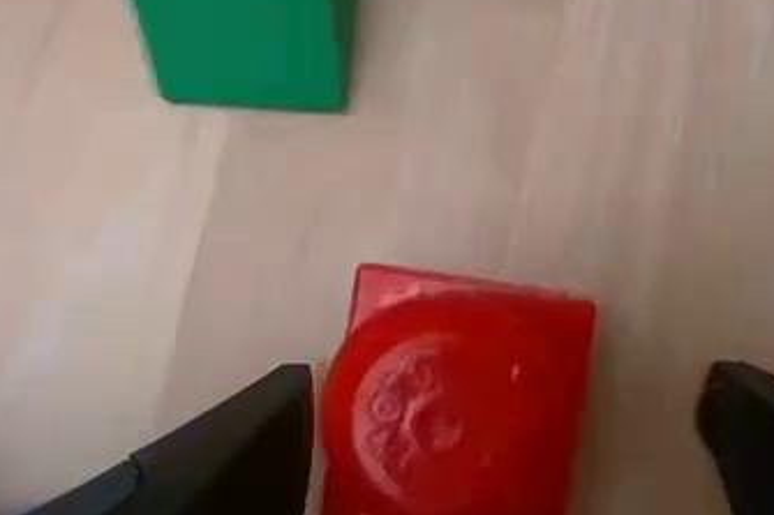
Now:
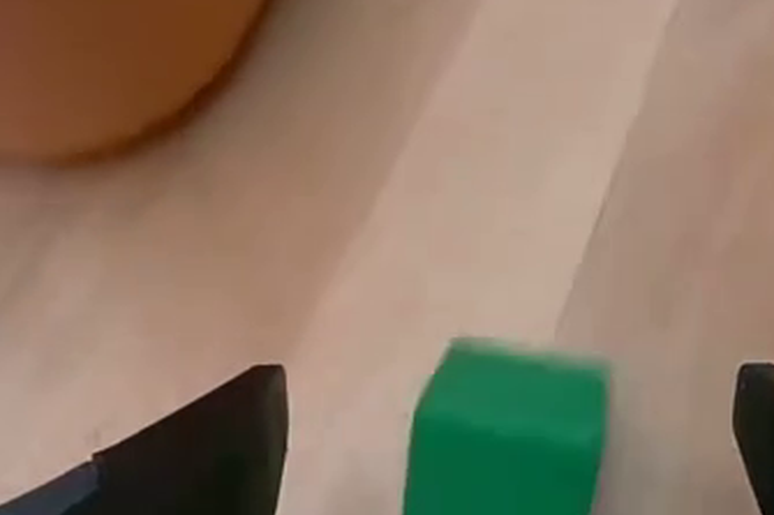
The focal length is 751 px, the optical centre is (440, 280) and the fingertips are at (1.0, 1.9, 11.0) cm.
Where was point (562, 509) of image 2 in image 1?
[301, 0]
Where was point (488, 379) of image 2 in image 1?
out of view
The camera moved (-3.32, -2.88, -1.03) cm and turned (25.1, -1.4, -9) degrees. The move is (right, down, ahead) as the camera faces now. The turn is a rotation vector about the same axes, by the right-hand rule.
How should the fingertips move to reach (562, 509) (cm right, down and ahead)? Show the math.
In image 1: (301, 0)
Lens distortion: small
With the camera's turn undone = (301, 0) rotated by (-25.1, 1.4, 9) degrees = (346, 325)
Parallax in x = 346 − 562 = -216 px
Pixels from centre = 346 − 440 = -94 px
Depth = (focal length × move right − pixels from centre × move ahead) ÷ parallax = (751 × (-3.32) − (-94) × (-1.03)) ÷ (-216) = (-2493.32 − 96.82) ÷ (-216) = -2590.14 ÷ (-216) = 12.0 cm
Right of the camera = (x − centre x) × depth ÷ focal length = (562 − 440) × 12.0 ÷ 751 = 1.9 cm
Down from the camera = (y − centre y) × depth ÷ focal length = (509 − 280) × 12.0 ÷ 751 = 3.7 cm
From the fingertips = (right, down, depth) − fingertips = (1.9, 3.7, 12.0) − (1.0, 1.9, 11.0) = (0.9, 1.8, 1.0) cm
If I closed now, would that point be between the fingertips? no
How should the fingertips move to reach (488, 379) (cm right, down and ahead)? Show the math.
In image 1: out of view, so can't triangulate
Depth by eye ≈ 13.3 cm
Right of the camera = (x − centre x) × depth ÷ focal length = (488 − 440) × 13.3 ÷ 751 = 0.9 cm
Down from the camera = (y − centre y) × depth ÷ focal length = (379 − 280) × 13.3 ÷ 751 = 1.8 cm
From the fingertips = (right, down, depth) − fingertips = (0.9, 1.8, 13.3) − (1.0, 1.9, 11.0) = (-0.1, -0.1, 2.3) cm
If I closed now, would that point be between the fingertips? no
